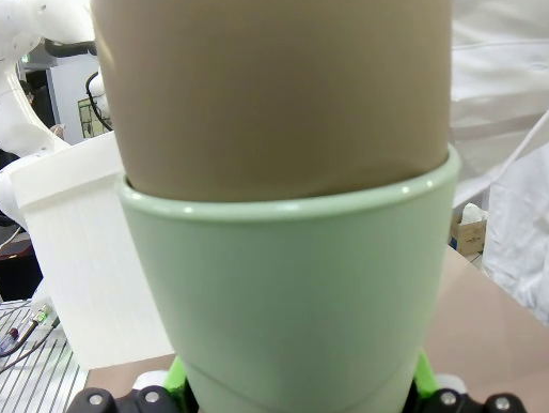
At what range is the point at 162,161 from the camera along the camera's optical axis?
61 mm

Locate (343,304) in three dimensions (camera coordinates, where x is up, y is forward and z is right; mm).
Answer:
(-17, 63, 12)

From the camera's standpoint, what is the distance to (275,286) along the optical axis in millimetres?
62

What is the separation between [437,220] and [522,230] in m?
0.673

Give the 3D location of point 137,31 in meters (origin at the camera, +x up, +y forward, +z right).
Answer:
(0.027, 0.053, -0.021)

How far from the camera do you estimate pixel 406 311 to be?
71 mm

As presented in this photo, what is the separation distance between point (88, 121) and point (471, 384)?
3.526m

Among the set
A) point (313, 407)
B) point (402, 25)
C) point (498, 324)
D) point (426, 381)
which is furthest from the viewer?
point (498, 324)

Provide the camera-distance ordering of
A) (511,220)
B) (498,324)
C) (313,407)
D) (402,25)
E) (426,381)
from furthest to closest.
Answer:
(511,220), (498,324), (426,381), (313,407), (402,25)

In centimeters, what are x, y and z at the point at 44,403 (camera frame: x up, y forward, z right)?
(-36.0, 55.2, -42.8)

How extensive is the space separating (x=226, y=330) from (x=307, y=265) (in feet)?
0.069

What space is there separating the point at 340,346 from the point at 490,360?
1.368 ft

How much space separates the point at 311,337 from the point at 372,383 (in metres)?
0.023

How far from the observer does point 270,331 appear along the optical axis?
2.59 inches

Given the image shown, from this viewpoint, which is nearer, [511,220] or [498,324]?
[498,324]

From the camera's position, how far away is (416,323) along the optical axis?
0.247 feet

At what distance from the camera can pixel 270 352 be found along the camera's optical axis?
2.68 inches

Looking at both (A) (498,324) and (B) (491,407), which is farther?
(A) (498,324)

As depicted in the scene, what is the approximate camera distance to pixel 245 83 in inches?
2.08

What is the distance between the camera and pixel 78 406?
8.1cm

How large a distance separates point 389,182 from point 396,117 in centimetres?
1.1

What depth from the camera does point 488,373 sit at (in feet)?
1.161
